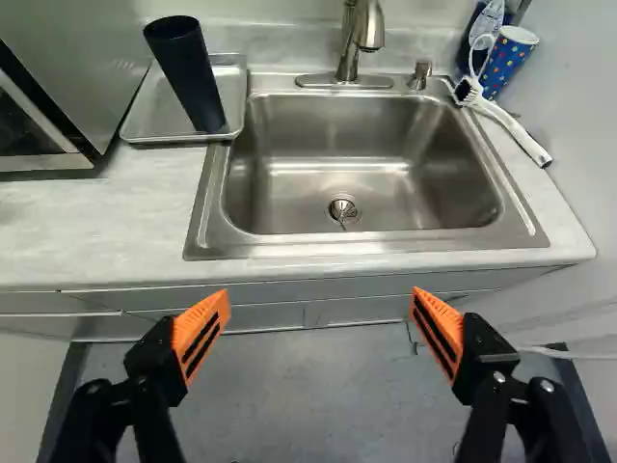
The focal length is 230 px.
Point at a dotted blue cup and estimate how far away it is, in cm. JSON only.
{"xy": [515, 43], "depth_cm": 48.1}
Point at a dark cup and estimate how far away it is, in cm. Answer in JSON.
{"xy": [174, 40], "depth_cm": 33.9}
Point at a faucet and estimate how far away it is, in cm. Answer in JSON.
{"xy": [362, 19], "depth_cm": 35.2}
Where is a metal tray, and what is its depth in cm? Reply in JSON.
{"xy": [157, 120], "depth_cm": 50.1}
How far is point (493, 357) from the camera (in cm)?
10.6
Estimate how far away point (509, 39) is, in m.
0.481
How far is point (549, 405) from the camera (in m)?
0.090
